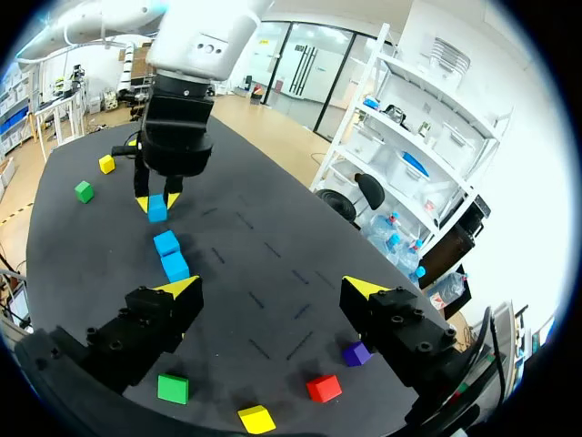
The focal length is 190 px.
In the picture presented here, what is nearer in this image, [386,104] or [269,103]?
[386,104]

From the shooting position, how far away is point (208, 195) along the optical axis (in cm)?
36.7

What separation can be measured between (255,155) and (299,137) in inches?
101.74

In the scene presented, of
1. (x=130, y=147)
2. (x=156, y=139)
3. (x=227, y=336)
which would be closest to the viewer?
(x=156, y=139)

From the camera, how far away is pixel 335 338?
233mm

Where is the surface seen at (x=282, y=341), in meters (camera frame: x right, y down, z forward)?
(0.005, 0.172, 0.213)

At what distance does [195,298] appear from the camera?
0.091 metres

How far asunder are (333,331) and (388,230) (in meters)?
1.093

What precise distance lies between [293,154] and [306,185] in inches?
24.76

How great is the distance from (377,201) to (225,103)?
3.290 meters

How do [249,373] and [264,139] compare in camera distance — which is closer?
[249,373]

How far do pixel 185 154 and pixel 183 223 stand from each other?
0.626 feet

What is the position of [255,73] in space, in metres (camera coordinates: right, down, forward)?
(-0.509, -2.997, 3.338)

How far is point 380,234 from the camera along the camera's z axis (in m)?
1.086

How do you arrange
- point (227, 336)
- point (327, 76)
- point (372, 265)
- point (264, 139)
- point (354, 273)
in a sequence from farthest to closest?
point (327, 76) → point (264, 139) → point (372, 265) → point (354, 273) → point (227, 336)

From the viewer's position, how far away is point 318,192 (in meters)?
1.252

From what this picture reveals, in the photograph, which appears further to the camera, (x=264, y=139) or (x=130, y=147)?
(x=264, y=139)

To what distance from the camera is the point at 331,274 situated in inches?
12.63

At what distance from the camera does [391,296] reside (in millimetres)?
71

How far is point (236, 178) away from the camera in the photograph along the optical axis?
432mm

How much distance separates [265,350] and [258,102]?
419.0cm

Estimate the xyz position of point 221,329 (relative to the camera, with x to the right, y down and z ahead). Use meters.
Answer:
(-0.073, 0.148, 0.204)

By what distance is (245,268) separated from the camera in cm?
28.2
